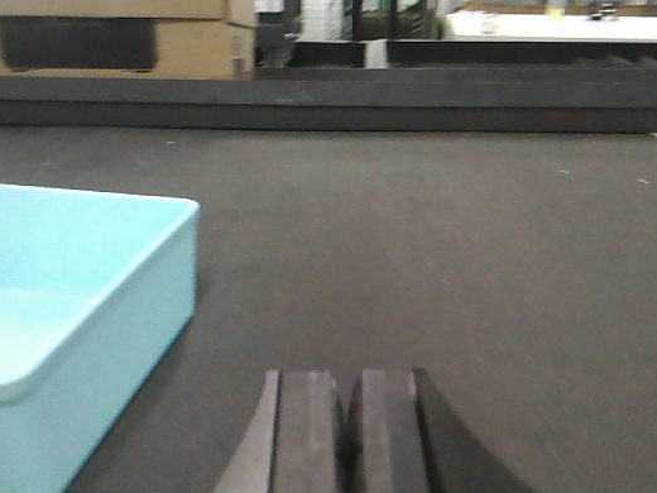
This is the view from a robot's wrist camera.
Checking pixel [474, 209] against pixel [71, 170], the farther from the camera turns out to be pixel [71, 170].
Checking pixel [118, 164] against pixel [310, 344], the farther from the camera turns out to be pixel [118, 164].
Checking pixel [456, 220] against pixel [351, 369], the farther from the camera turns out to be pixel [456, 220].
The distance between the lens and pixel [49, 326] is 50.2 cm.
Going straight from pixel [474, 209] to pixel [118, 164] covers 48.5 cm.
The Euclidean distance from pixel [49, 326] to pixel [310, 344] measures 20.6 cm.
